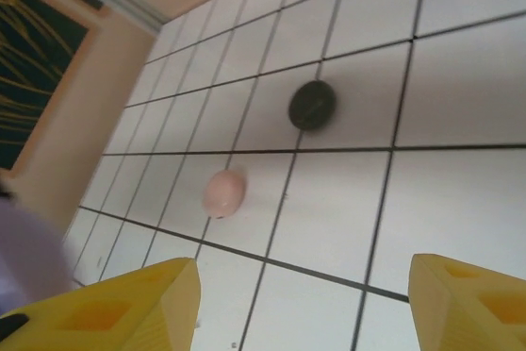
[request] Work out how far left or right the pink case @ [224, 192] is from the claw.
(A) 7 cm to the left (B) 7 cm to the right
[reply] A
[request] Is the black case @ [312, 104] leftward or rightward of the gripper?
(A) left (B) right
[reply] B
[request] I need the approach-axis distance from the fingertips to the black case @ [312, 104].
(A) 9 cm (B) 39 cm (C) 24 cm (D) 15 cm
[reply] C
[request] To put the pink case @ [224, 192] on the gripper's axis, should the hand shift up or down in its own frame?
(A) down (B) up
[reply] A
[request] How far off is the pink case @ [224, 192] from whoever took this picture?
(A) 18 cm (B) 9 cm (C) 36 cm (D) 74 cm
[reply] C
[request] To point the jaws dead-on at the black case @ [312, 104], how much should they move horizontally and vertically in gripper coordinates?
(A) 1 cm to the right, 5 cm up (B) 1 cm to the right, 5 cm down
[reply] B
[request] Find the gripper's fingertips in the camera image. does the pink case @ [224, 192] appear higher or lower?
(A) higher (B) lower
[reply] A
